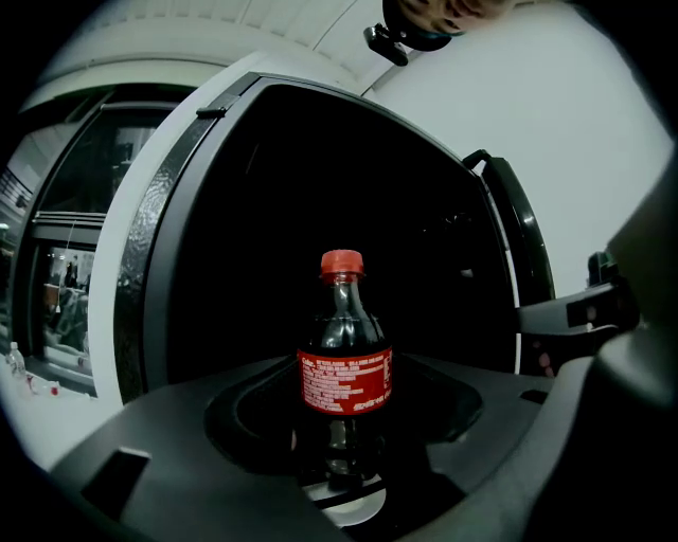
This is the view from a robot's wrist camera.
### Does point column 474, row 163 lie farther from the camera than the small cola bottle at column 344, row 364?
yes

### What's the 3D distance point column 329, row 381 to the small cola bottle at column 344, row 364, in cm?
Roughly 1.3 centimetres in a straight line.

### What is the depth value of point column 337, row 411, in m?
The depth is 0.065 metres.

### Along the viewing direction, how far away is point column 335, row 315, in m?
Somewhere near 0.084 metres.

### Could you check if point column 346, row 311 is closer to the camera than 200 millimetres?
yes

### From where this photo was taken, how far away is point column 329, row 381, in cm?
6.8 centimetres, roughly.

